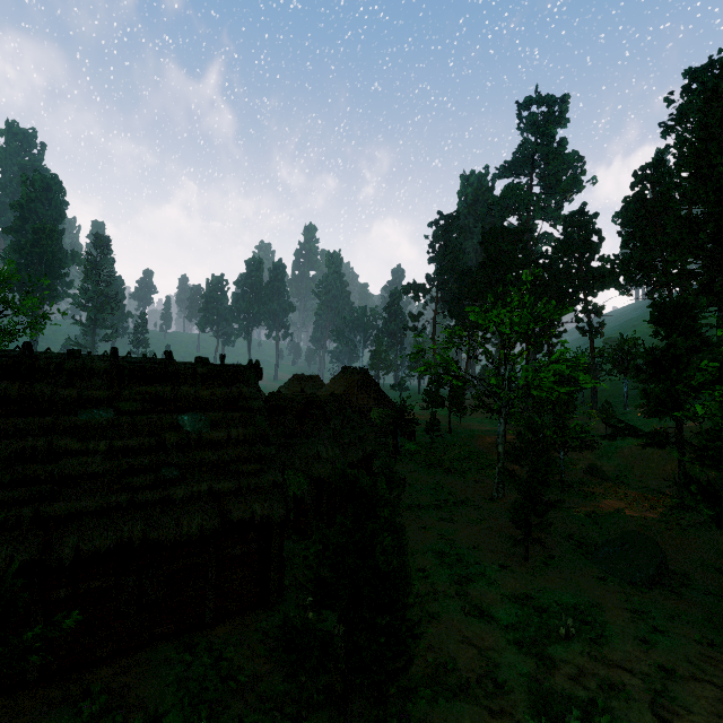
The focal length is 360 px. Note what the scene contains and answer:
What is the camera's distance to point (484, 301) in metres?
58.9

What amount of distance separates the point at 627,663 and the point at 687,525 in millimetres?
13453

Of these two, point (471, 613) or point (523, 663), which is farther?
point (471, 613)

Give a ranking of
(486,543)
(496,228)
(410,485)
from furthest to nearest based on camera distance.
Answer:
1. (496,228)
2. (410,485)
3. (486,543)

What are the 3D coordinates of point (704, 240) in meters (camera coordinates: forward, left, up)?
(34.91, -33.11, 11.73)

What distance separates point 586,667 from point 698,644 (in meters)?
4.42

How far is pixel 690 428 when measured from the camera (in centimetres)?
3162

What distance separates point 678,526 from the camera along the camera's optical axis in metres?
19.4

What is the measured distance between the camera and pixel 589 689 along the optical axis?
9.77 m

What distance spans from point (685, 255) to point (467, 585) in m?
40.8

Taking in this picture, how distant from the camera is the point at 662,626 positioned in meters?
12.4

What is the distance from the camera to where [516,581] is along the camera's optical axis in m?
14.8

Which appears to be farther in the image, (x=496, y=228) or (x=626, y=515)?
(x=496, y=228)

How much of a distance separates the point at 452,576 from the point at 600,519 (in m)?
10.9

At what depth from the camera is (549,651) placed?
11.1 meters

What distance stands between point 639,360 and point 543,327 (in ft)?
89.5

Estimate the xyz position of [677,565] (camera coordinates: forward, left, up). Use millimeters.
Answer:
(16438, -14357, -9272)

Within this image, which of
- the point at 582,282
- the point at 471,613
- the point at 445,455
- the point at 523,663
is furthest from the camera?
the point at 582,282

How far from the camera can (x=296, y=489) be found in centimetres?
1773

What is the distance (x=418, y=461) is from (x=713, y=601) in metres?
19.0

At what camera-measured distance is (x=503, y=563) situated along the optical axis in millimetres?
16172

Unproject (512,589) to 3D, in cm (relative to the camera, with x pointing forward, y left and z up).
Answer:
(1423, -594, -896)

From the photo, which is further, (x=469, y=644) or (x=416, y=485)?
(x=416, y=485)
